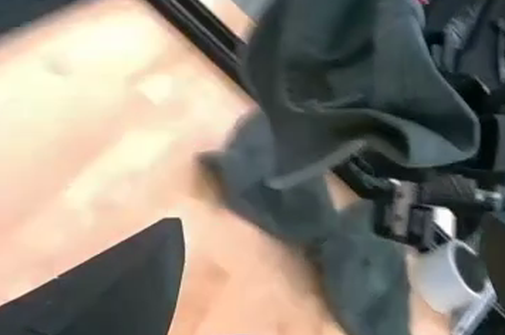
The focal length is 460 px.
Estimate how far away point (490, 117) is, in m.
0.378
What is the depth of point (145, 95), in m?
0.577
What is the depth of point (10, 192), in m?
0.408
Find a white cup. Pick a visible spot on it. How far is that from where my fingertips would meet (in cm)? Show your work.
Where the fingertips would meet: at (328, 231), depth ≈ 11.0 cm
White cup: at (447, 271), depth ≈ 69.9 cm
Forward = object depth − fingertip depth = 69.9 − 11.0 = 58.9 cm
Right of the fingertips ≈ 23.6 cm
Down from the fingertips ≈ 16.5 cm
Straight-line distance = √(forward² + right² + down²) = √(58.9² + 23.6² + 16.5²) = 65.6 cm
